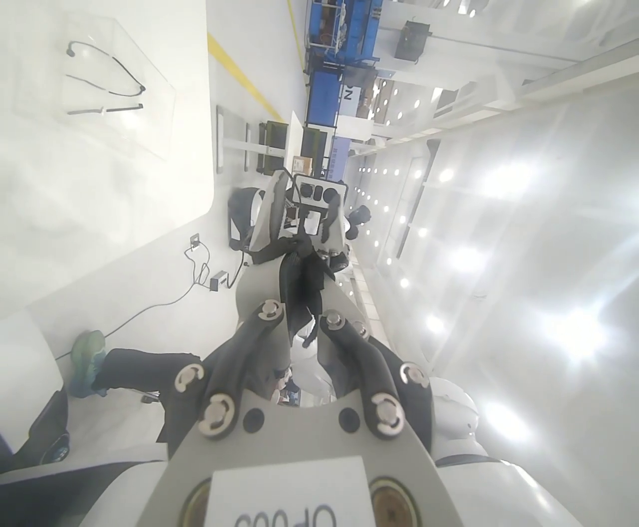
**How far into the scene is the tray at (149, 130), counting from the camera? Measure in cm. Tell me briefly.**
The depth of the tray at (149, 130) is 30.2 centimetres.

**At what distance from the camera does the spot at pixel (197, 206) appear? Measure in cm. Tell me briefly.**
The spot at pixel (197, 206) appears at a camera distance of 45.3 centimetres.

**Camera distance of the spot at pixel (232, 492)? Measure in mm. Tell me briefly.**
Looking through the camera, the spot at pixel (232, 492) is about 47 millimetres away.

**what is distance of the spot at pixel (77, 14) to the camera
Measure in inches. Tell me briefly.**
The spot at pixel (77, 14) has a depth from the camera of 7.9 inches.

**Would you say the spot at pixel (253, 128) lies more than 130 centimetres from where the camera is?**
Yes

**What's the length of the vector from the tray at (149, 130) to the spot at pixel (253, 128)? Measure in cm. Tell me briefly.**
The distance separating the tray at (149, 130) and the spot at pixel (253, 128) is roughly 260.4 centimetres.

